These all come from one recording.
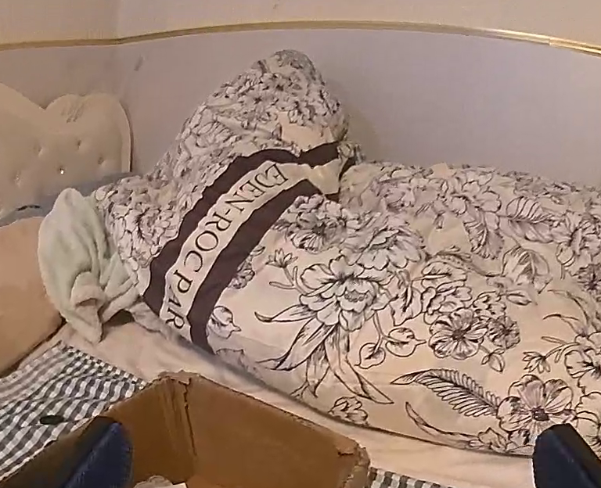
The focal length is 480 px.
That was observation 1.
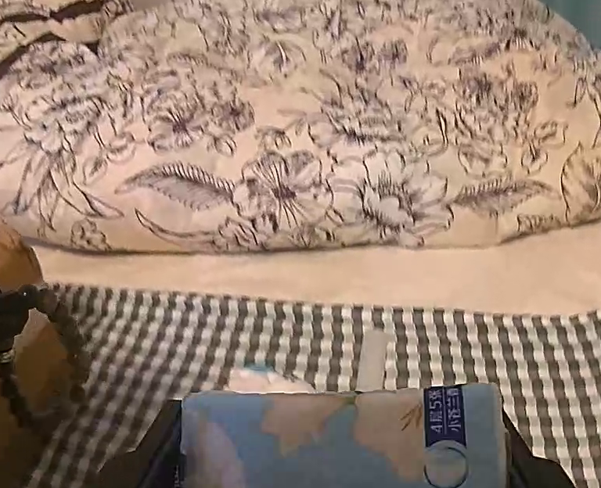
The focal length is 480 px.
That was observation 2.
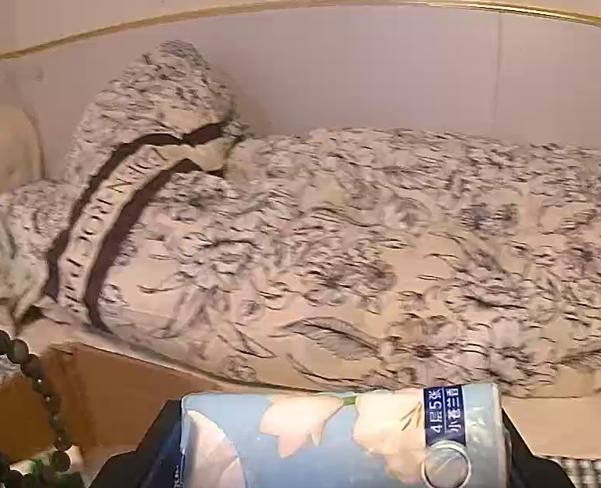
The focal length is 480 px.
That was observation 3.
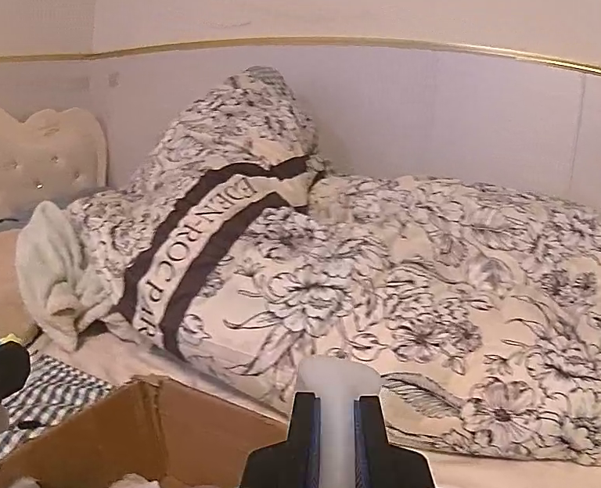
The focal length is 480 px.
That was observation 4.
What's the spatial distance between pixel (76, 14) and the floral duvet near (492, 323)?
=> The distance is about 186.7 cm.
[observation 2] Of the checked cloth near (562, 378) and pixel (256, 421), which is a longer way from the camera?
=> That's the checked cloth near (562, 378).
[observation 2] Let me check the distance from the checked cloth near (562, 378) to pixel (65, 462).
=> It's about 41.4 cm.
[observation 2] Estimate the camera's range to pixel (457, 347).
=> The camera is 39.5 cm from pixel (457, 347).
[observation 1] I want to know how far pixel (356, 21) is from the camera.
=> It's 126.6 cm away.
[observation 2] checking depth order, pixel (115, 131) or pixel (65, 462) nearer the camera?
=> Pixel (65, 462) is closest.
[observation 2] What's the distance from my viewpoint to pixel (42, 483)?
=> About 30.6 cm from the camera.
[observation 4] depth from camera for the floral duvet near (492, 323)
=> Approximately 62.0 cm.
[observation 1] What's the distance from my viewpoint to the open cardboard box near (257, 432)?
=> Its depth is about 43.7 cm.
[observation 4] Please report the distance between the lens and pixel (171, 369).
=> That's 77.3 cm.
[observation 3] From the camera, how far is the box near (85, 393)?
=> Looks like 49.7 cm.
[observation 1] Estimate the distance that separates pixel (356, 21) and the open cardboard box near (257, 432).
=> About 117.7 cm apart.
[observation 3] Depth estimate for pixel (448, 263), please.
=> Approximately 64.0 cm.
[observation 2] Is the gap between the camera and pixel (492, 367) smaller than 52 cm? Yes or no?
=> yes
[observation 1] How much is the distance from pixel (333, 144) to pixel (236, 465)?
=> Around 71.5 cm.
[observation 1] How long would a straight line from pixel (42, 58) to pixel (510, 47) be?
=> Somewhere around 152.1 cm.
